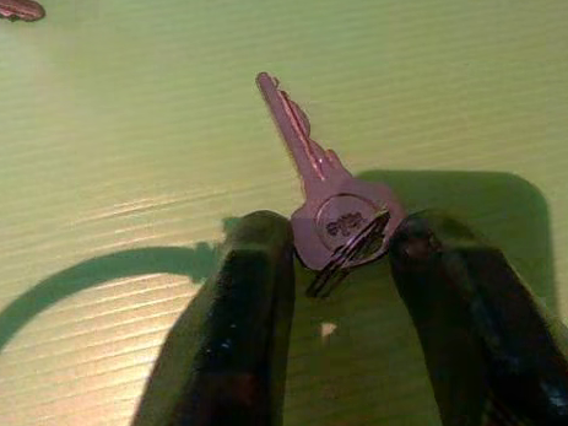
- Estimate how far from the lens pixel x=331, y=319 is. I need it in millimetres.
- It's roughly 103 mm from the lens.
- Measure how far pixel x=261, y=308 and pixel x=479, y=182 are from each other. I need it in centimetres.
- About 7.2 cm, straight-line.
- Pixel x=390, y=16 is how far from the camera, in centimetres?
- About 13.5 cm from the camera.
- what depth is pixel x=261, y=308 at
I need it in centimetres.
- Maybe 7.1 cm.
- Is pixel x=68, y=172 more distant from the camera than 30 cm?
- Nope.
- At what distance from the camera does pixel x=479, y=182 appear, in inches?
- I'd estimate 4.6 in.
